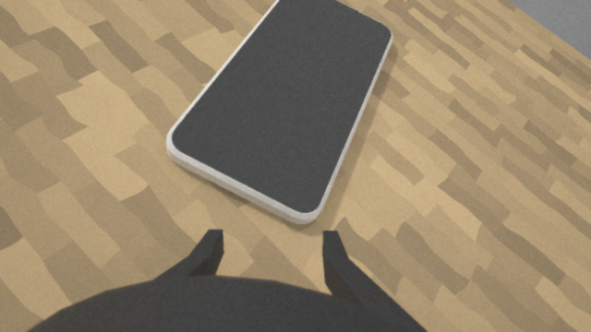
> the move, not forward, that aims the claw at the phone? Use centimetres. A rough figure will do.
0 cm right, then 4 cm up.
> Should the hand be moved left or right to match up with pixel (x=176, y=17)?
Left.
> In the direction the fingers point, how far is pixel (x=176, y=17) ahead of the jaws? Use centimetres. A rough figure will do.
10 cm.
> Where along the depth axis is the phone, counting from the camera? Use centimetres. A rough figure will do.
18 cm.
